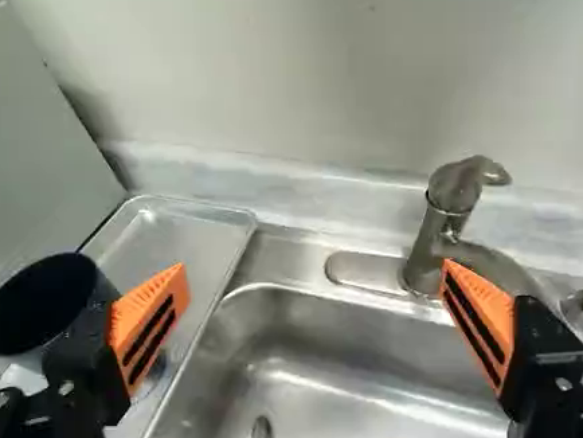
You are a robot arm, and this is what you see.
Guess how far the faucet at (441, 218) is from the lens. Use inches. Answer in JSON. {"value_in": 12.0}
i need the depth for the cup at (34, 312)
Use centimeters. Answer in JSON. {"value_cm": 29.8}
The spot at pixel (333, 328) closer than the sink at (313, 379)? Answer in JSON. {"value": true}
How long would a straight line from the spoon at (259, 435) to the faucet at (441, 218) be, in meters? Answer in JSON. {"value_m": 0.430}
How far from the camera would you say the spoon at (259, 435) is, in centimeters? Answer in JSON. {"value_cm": 50.8}
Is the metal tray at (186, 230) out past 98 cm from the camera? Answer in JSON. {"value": false}
